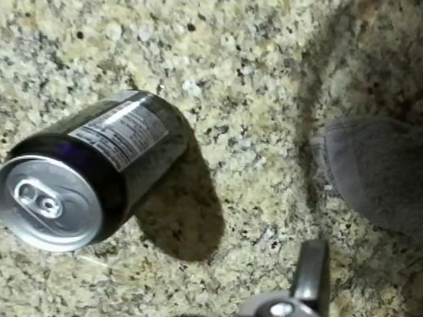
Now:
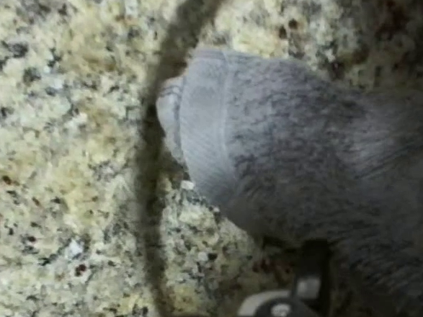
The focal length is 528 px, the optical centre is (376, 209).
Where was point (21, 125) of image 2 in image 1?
[231, 170]
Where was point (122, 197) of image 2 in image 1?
[291, 200]
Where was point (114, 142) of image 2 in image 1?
[283, 170]
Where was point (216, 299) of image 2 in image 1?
[354, 250]
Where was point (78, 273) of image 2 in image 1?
[273, 246]
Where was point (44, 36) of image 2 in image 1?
[236, 119]
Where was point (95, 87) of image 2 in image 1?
[268, 141]
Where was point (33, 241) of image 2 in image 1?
[246, 233]
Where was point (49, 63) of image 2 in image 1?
[241, 133]
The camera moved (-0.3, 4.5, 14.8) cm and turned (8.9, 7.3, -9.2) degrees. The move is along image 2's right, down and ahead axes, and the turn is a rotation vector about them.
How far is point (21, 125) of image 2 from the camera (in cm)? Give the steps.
Match in image 1: (231, 170)
Lens distortion: small
Corrected for the turn = (231, 170) rotated by (-8.9, -7.3, 9.2) degrees = (158, 223)
Shift in x = 158 - 21 = 137 px
Pixels from centre = 158 - 376 = -218 px
Depth = (focal length × move right - pixels from centre × move ahead) / shift = (528 × (-0.3) - (-218) × 14.8) / 137 = (-158.4 - (-3226.4)) / 137 = 3068 / 137 = 22.4 cm
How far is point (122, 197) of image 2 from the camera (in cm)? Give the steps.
Match in image 1: (291, 200)
Lens distortion: small
Corrected for the turn = (291, 200) rotated by (-8.9, -7.3, 9.2) degrees = (215, 264)
Shift in x = 215 - 122 = 93 px
Pixels from centre = 215 - 376 = -161 px
Depth = (focal length × move right - pixels from centre × move ahead) / shift = (528 × (-0.3) - (-161) × 14.8) / 93 = (-158.4 - (-2382.8)) / 93 = 2224.4 / 93 = 23.9 cm
